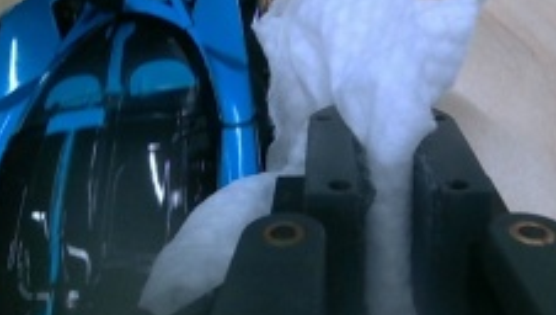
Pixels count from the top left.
### Which has the larger distance to the camera, the crumpled white wipe located at (365, 67) or point (126, 97)?
point (126, 97)

### Quick one: point (45, 195) or point (353, 217), which is farther out from the camera?
point (45, 195)

### If I'm looking through this camera, how far away is point (195, 141)?
3.9 in

